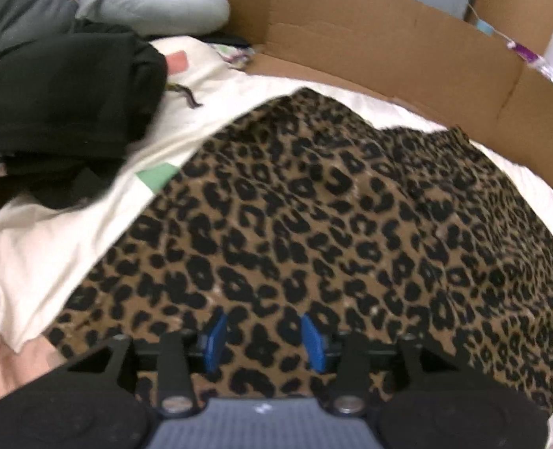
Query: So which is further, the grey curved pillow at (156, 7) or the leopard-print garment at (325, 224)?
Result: grey curved pillow
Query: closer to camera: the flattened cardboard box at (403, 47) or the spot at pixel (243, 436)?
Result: spot at pixel (243, 436)
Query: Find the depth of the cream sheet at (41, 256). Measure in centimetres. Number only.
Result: 20.8
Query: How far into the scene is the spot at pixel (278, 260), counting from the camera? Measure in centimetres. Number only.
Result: 22.9
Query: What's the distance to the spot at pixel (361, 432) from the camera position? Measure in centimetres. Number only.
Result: 4.7
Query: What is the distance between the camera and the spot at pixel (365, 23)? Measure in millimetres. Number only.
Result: 461
